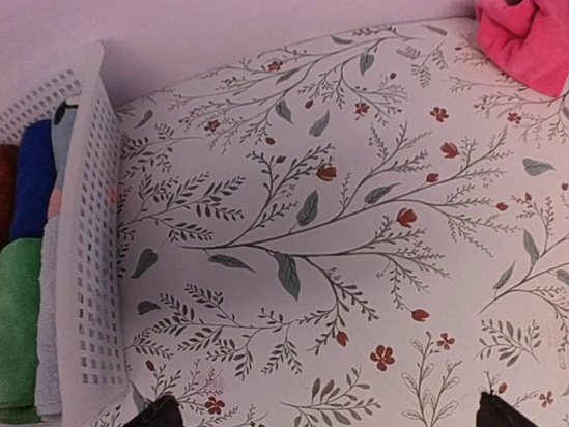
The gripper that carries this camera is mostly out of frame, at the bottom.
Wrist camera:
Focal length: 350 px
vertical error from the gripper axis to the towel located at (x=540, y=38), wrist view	Up by 0.147 metres.
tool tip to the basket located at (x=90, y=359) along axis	0.071 metres.
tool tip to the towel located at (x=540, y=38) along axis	0.241 metres.
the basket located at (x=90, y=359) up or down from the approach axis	Down.
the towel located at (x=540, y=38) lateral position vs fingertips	Right by 0.193 metres.
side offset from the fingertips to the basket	Left by 0.154 metres.
